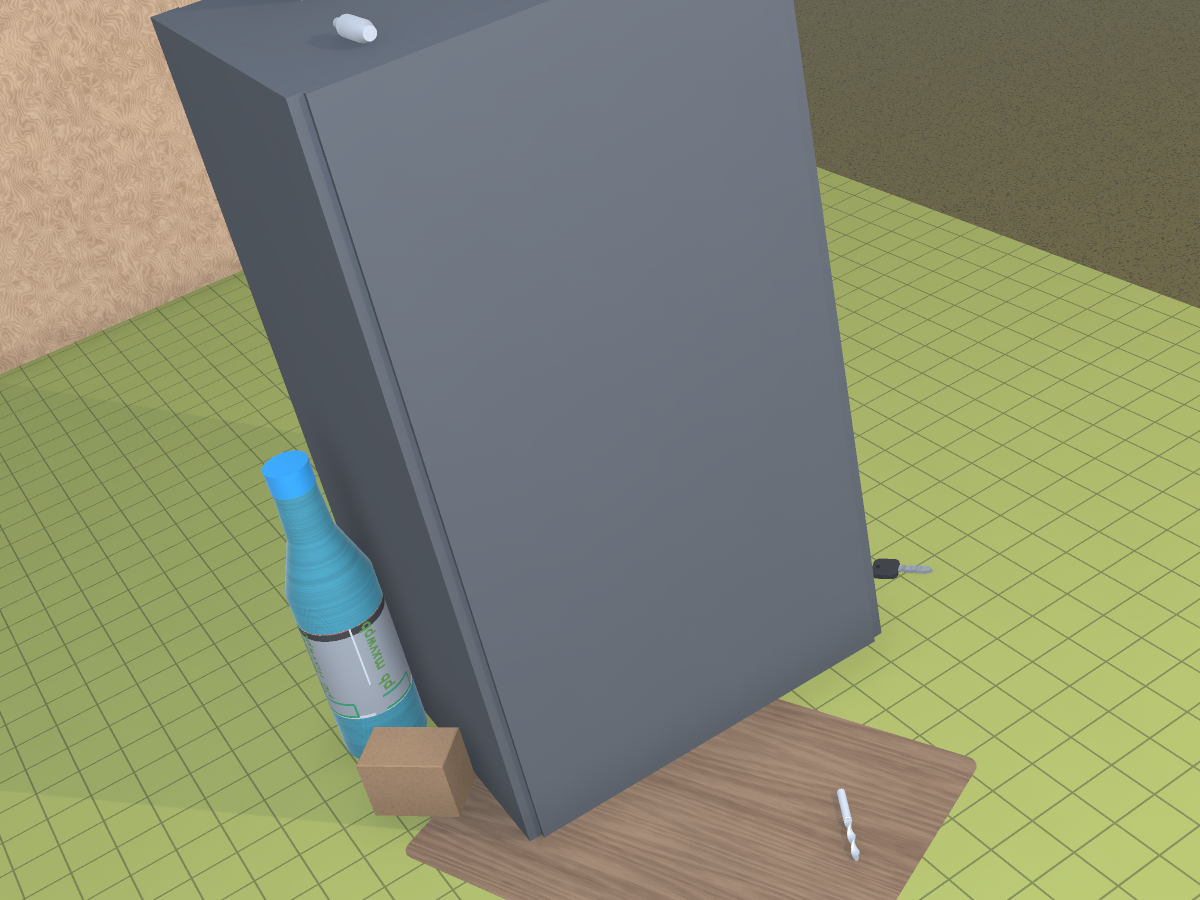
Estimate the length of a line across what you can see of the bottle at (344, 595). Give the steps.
Real span ≈ 5.8 cm
Edges: (294, 616), (378, 582)
Span in the image = √((378 − 294)² + (616 − 582)²) = 91 px
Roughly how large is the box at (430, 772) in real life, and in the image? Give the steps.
Real span ≈ 7.6 cm
Edges: (358, 772), (473, 772)
Span in the image = 473 − 358 = 115 px
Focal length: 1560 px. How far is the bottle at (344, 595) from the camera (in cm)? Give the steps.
Depth = focal length × real span / span in the image = 1560 × 5.8 / 91 = 99.4 cm
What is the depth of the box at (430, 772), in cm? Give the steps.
Depth = focal length × real span / span in the image = 1560 × 7.6 / 115 = 103.1 cm
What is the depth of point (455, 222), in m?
0.786
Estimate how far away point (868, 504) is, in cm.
120.9
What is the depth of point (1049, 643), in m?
1.040
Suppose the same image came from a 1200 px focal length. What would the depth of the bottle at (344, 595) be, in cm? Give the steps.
Depth = focal length × real span / span in the image = 1200 × 5.8 / 91 = 76.5 cm
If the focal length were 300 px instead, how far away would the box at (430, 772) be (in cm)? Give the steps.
Depth = focal length × real span / span in the image = 300 × 7.6 / 115 = 19.8 cm
